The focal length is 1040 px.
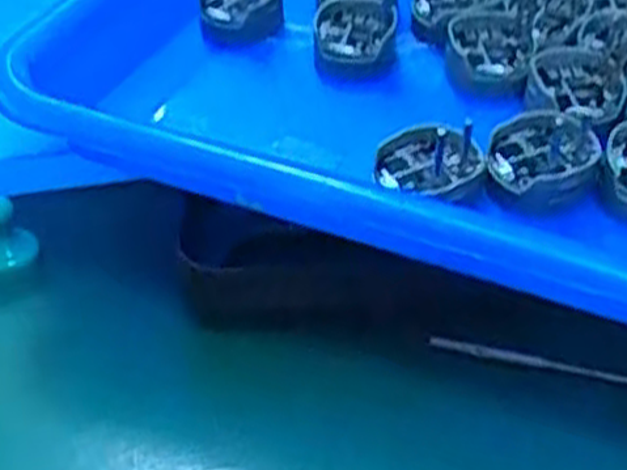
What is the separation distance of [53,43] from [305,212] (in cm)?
9.3

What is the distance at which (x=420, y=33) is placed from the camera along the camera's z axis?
327 millimetres

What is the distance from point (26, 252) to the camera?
0.983 feet

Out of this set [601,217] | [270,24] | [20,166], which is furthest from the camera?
[270,24]

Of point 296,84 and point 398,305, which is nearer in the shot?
point 398,305

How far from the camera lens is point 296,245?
279 millimetres

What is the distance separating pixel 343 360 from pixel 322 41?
0.323ft

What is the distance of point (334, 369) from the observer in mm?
278

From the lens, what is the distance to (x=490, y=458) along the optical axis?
0.26 metres

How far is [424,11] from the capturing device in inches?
12.89

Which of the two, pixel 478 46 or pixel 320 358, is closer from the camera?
pixel 320 358

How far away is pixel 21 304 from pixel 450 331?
119mm

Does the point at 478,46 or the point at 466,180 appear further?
the point at 478,46

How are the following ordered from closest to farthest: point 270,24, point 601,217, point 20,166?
point 601,217, point 20,166, point 270,24

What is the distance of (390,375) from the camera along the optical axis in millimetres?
275

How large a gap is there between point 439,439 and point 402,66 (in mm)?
118

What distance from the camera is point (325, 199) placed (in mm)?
235

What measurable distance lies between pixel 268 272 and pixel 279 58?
8.3 cm

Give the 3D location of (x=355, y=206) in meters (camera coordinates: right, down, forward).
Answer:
(0.009, -0.006, 0.231)

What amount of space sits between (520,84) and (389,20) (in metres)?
0.05

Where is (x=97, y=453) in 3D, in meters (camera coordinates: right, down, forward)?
(-0.052, 0.053, 0.246)

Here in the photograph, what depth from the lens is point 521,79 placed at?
30.0 cm

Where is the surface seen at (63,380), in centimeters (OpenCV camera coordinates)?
(-6.5, 3.8, 26.5)
